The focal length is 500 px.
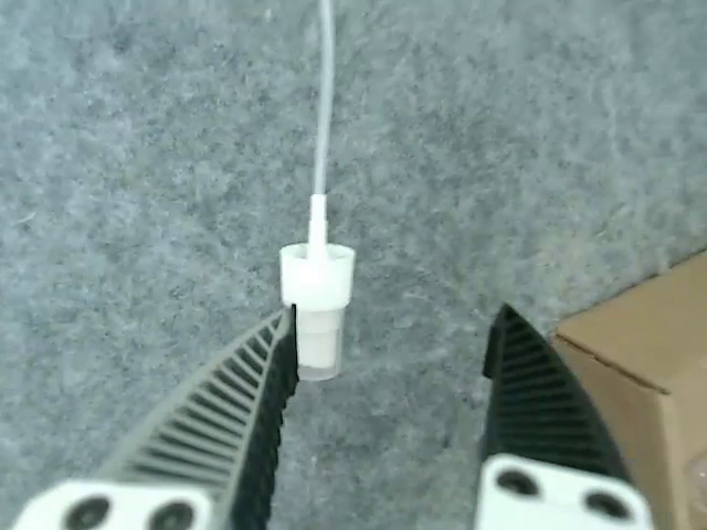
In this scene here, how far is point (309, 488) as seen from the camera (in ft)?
0.586

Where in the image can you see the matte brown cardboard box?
(641, 343)

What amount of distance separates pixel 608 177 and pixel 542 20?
5.7 centimetres

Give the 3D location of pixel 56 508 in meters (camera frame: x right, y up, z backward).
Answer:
(-0.042, -0.034, -0.071)

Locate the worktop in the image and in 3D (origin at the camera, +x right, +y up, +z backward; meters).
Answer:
(134, 166), at (-0.063, 0.031, -0.145)

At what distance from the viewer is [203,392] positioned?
99 mm

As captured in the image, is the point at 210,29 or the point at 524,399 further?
the point at 210,29

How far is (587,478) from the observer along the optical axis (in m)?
0.077

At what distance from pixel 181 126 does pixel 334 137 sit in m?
0.044

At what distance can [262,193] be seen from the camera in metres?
0.153

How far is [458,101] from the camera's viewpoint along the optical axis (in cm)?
15.3

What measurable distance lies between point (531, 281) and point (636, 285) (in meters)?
0.046

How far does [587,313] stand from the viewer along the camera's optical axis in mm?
185

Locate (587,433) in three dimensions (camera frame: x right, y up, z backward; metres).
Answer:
(0.041, -0.028, -0.088)

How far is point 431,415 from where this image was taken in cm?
18.2

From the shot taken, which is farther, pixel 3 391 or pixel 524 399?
pixel 3 391

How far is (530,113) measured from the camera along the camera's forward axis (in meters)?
0.160

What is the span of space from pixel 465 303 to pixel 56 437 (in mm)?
142
